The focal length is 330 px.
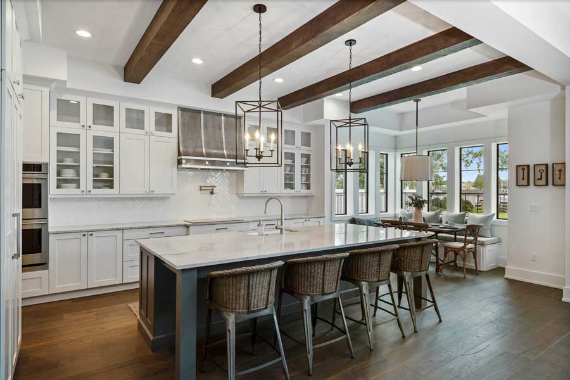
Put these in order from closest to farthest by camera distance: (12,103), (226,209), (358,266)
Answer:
(12,103)
(358,266)
(226,209)

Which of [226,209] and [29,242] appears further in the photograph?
[226,209]

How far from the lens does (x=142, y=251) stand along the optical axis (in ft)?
10.4

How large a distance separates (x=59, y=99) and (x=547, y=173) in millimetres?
6757

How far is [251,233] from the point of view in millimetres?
3707

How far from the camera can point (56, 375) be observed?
8.20 feet

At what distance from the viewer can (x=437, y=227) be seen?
5.93 metres

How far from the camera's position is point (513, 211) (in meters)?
5.18

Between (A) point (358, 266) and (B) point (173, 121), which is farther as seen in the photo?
(B) point (173, 121)

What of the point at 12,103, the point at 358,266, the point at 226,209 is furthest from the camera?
the point at 226,209

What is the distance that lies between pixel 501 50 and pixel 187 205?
183 inches

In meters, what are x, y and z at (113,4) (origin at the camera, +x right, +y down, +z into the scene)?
(-1.54, -1.67, 3.00)

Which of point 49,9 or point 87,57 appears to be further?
point 87,57

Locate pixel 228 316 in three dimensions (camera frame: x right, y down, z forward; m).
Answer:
(-0.39, 0.86, 2.27)

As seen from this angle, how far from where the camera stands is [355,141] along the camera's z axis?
753 cm

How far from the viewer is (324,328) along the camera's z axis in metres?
3.33

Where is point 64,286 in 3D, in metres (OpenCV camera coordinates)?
(-2.74, 1.20, 4.15)

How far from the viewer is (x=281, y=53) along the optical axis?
3662mm

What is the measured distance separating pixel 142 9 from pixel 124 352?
120 inches

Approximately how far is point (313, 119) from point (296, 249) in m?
3.86

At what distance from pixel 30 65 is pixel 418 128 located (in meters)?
6.69

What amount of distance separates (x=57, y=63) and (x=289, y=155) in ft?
12.5

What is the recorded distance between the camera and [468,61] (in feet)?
13.9
